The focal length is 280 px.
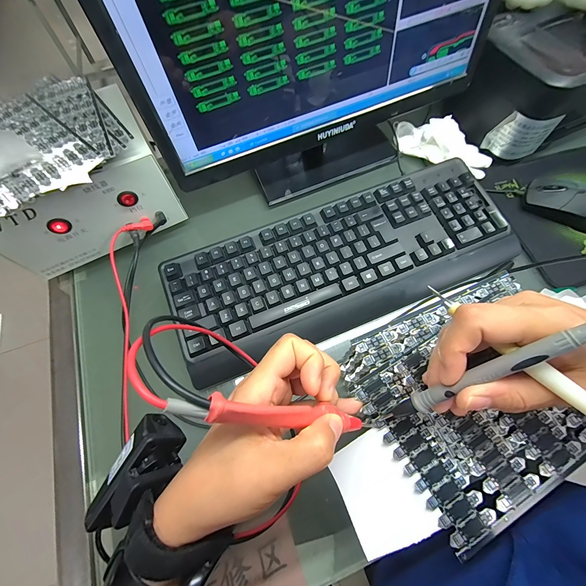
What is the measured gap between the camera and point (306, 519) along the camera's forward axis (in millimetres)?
278

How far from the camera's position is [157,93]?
280 millimetres

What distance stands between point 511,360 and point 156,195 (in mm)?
394

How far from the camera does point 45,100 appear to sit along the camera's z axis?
31.4cm

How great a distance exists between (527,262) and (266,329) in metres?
0.358

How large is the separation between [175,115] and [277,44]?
0.129 meters

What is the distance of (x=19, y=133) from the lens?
292mm

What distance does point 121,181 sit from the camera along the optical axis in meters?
0.324

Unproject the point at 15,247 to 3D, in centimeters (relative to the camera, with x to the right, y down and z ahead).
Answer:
(-32.1, -5.3, 32.4)

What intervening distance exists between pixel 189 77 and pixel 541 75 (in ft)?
1.365

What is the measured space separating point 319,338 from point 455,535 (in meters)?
0.199

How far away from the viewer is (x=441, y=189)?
1.240 feet

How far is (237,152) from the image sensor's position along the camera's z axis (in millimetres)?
356

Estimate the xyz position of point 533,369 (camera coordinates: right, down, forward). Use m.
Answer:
(0.131, 0.042, 0.153)

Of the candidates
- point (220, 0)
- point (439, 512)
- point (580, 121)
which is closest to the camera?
point (439, 512)

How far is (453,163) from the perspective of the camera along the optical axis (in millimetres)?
402

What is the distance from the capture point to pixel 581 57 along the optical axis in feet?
1.143

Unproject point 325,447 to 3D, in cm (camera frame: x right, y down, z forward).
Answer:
(1.7, 8.2, 15.0)

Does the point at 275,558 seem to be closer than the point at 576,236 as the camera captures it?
Yes

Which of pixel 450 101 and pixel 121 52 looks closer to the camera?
pixel 121 52

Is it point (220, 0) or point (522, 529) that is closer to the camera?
point (522, 529)

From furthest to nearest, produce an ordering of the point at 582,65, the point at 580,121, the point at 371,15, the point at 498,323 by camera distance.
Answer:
the point at 580,121, the point at 582,65, the point at 371,15, the point at 498,323

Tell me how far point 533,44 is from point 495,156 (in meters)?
0.131
